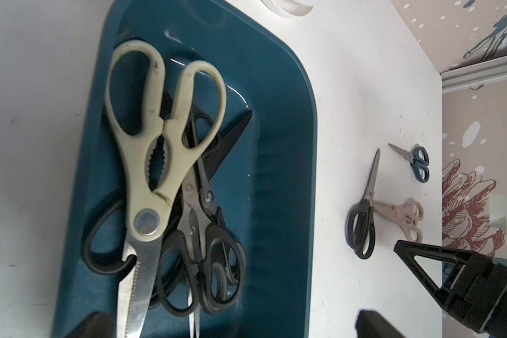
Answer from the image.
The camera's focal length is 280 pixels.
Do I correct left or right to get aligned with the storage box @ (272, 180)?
The storage box @ (272, 180)? right.
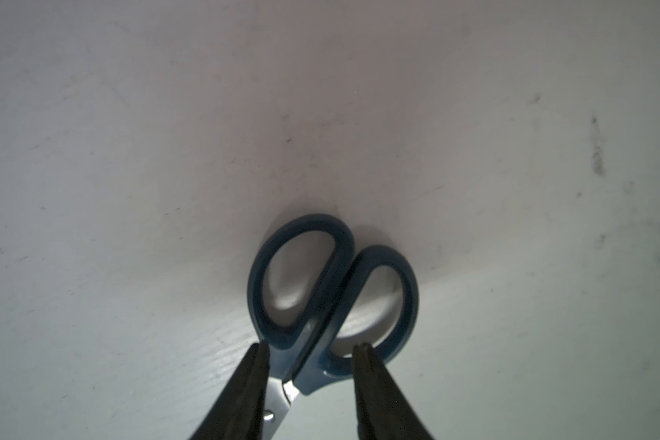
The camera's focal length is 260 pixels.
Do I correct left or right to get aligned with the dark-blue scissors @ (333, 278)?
The dark-blue scissors @ (333, 278)? right.
